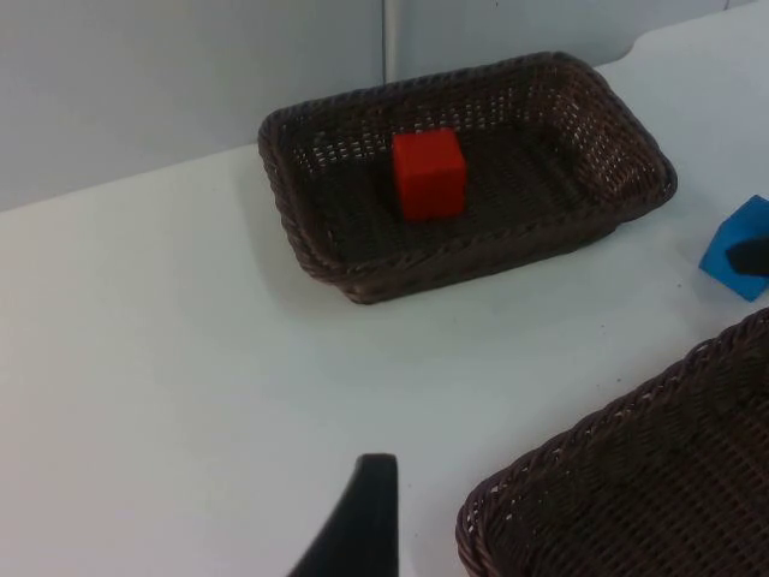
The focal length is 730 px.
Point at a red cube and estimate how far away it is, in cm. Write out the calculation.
Pixel: (430, 167)
Edges: (426, 132), (436, 218)
Size in the image = √((436 − 426)² + (218 − 132)²) = 87 px
Actual size ≈ 6.8 cm
Depth = focal length × actual size ÷ size in the image = 730 × 6.8 ÷ 87 = 57.1 cm
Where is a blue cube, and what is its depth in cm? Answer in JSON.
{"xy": [749, 222], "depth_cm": 55.3}
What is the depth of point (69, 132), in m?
0.603
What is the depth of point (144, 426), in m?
0.511
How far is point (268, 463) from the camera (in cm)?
49.3
